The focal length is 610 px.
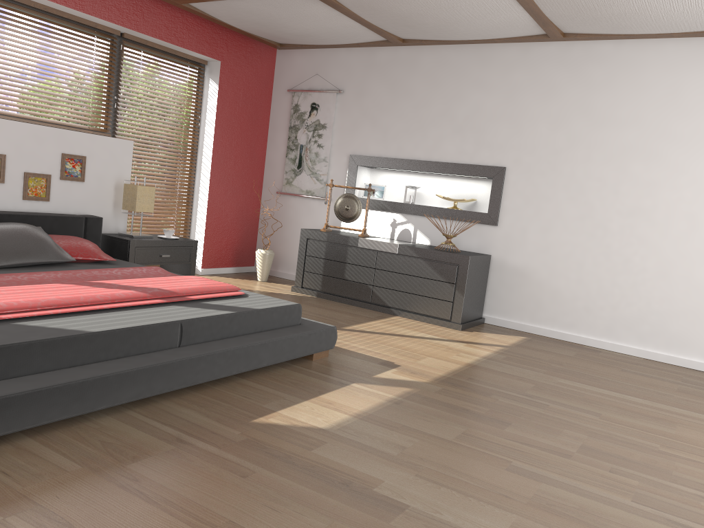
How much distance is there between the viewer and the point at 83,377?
2.25 meters

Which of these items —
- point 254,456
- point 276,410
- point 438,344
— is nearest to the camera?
point 254,456

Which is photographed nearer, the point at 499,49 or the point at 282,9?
the point at 282,9

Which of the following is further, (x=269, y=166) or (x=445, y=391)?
(x=269, y=166)

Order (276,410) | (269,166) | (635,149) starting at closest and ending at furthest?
(276,410) < (635,149) < (269,166)

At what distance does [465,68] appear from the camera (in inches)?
214

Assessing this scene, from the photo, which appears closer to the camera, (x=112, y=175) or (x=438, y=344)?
(x=438, y=344)

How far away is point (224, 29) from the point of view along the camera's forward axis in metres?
5.88

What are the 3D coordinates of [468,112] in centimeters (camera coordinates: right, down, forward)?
(104, -135, 542)

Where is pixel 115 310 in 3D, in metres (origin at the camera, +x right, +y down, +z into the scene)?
(-1.10, 0.22, 2.83)

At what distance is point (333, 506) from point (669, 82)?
4.19 meters

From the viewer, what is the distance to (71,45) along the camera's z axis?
16.0ft

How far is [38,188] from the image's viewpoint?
14.7 feet

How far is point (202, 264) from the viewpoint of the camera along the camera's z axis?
6.13 m

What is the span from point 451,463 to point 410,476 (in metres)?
0.24

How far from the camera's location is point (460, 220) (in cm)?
496

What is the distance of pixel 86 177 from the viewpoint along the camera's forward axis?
189 inches

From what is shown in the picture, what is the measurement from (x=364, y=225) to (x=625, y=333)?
94.4 inches

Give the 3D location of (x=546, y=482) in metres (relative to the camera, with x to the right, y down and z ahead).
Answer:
(0.72, 0.81, 2.26)

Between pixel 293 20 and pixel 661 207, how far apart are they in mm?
3256

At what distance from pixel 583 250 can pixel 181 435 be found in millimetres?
3726

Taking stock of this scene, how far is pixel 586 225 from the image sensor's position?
16.1ft

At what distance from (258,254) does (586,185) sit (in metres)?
3.12
